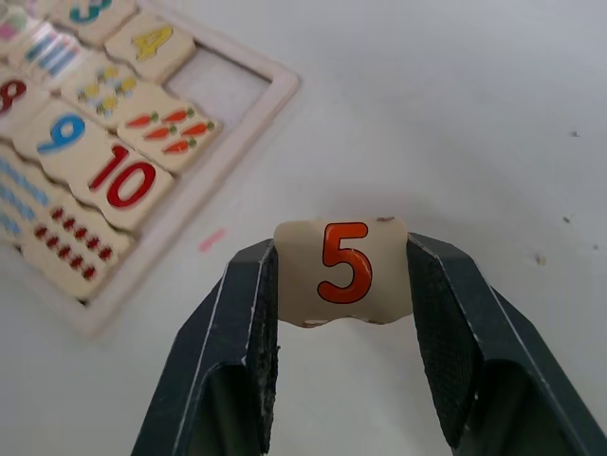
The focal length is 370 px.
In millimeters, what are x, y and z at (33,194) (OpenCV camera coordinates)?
(-105, -12, 143)

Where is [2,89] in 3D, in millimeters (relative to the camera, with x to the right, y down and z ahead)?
(-132, -59, 161)

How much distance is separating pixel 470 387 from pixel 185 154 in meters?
0.12

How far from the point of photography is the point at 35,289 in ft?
0.44

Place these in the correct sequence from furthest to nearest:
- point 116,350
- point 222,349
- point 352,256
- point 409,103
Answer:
point 409,103 → point 116,350 → point 352,256 → point 222,349

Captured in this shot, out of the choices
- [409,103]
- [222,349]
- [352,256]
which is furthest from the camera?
[409,103]

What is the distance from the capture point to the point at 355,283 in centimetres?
9.5

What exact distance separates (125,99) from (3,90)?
0.188 ft

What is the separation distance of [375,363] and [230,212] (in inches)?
2.91

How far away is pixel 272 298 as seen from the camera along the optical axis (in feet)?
0.28

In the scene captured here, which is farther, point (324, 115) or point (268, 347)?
point (324, 115)

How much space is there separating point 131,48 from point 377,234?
142 millimetres

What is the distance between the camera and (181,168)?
0.14 metres

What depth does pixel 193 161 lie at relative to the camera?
145mm

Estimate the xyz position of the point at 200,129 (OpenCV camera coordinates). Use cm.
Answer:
(-4.1, -3.8, 14.8)

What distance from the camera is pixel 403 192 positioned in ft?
0.45

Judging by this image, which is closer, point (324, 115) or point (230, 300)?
point (230, 300)

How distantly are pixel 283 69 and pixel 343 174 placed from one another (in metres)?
0.06

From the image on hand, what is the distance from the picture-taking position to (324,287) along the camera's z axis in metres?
0.10

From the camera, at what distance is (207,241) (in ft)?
0.45

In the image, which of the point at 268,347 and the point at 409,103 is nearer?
the point at 268,347

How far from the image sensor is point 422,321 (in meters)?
0.09

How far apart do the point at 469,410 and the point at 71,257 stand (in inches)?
5.28
